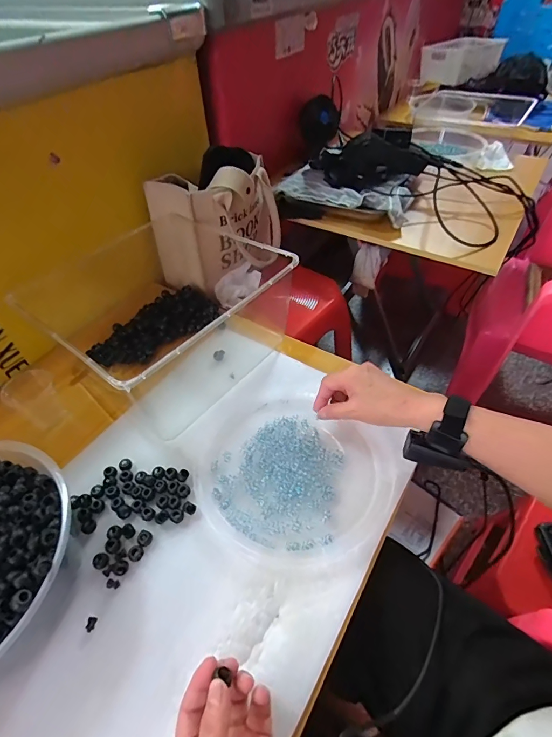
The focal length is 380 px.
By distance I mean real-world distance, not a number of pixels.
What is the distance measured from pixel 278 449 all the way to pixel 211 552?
0.15 metres

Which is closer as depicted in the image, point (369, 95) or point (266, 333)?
point (266, 333)

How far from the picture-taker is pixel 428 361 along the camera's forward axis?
1.46 meters

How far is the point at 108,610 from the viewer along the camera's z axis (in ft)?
1.33

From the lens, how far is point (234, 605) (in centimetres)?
40.7

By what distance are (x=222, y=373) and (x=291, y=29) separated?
2.854ft

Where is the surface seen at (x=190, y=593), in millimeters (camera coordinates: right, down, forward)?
(-95, 248, 416)

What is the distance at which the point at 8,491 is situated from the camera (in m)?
0.42

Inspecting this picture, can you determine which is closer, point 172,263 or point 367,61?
point 172,263

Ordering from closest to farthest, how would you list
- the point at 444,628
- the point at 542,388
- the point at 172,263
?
the point at 444,628 < the point at 172,263 < the point at 542,388

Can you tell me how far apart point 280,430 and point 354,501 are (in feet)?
0.46

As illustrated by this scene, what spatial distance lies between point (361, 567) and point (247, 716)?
170mm

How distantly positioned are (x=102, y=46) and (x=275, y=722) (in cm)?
95.0

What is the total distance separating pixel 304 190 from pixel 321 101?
339 millimetres

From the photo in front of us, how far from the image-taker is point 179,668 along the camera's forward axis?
14.77 inches

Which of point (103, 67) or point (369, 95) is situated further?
point (369, 95)

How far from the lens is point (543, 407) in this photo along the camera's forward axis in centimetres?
118.3

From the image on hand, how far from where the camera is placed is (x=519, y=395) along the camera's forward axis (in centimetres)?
121.7

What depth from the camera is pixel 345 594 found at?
403 millimetres

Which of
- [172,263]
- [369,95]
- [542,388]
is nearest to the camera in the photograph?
[172,263]

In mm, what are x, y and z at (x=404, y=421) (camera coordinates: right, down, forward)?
(150, 61, 441)

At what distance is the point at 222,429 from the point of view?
549 mm

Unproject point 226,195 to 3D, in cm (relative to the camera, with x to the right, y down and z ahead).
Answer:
(-8.9, -31.2, 68.2)
